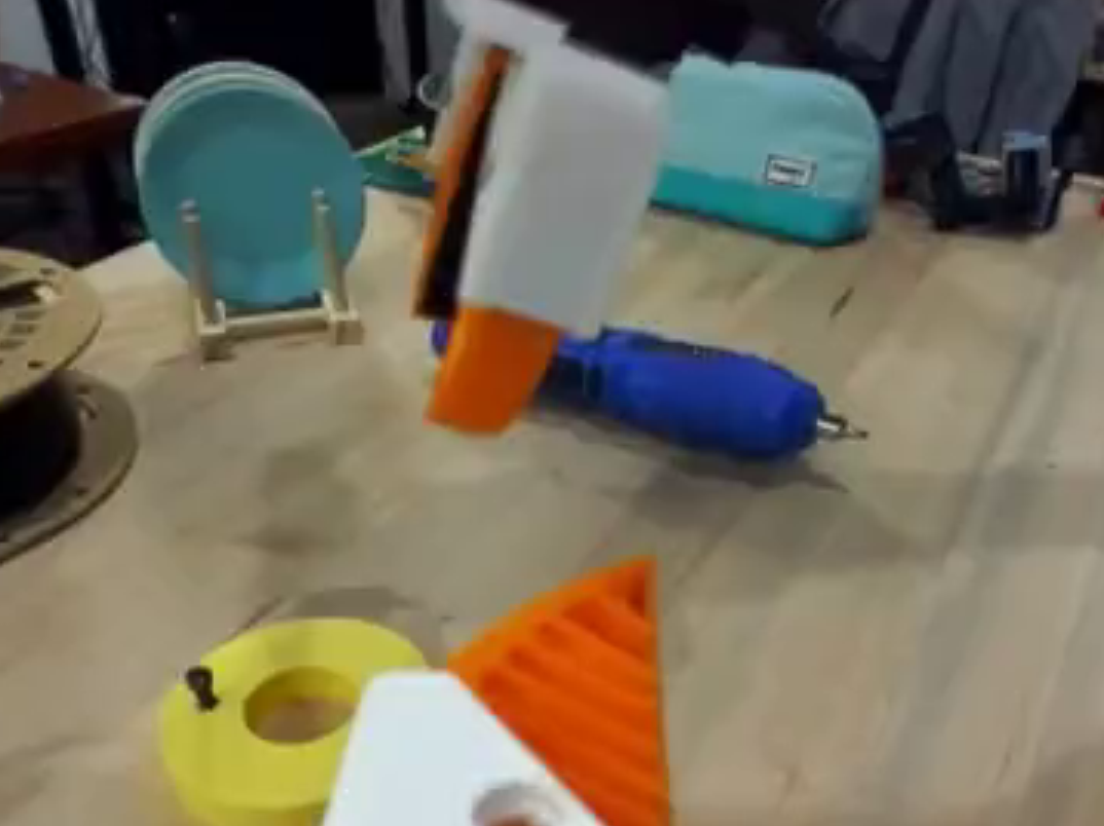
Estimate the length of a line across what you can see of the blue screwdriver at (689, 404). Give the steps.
Actual span ≈ 4.8 cm
Endpoints: (681, 444), (702, 345)
Span in pixels = √((702 − 681)² + (444 − 345)²) = 101 px
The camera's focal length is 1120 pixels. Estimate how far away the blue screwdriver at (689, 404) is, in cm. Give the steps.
Depth = focal length × actual span / span in pixels = 1120 × 4.8 / 101 = 53.2 cm
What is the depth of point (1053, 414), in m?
0.581
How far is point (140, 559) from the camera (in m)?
0.458
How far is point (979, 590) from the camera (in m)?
0.461
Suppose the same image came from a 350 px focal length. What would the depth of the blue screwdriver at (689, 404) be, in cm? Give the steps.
Depth = focal length × actual span / span in pixels = 350 × 4.8 / 101 = 16.6 cm
